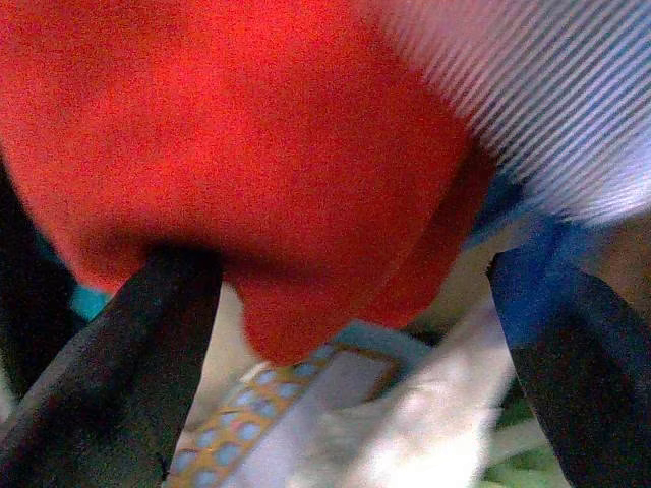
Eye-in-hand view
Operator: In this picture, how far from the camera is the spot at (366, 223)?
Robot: about 7.7 centimeters
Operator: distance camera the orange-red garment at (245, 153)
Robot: about 7.0 centimeters
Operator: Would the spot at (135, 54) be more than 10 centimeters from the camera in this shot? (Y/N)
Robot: N
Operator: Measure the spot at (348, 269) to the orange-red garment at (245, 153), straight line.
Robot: about 2.9 centimeters
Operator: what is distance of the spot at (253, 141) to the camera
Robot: about 7.0 centimeters
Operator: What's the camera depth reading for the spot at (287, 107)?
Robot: about 6.8 centimeters
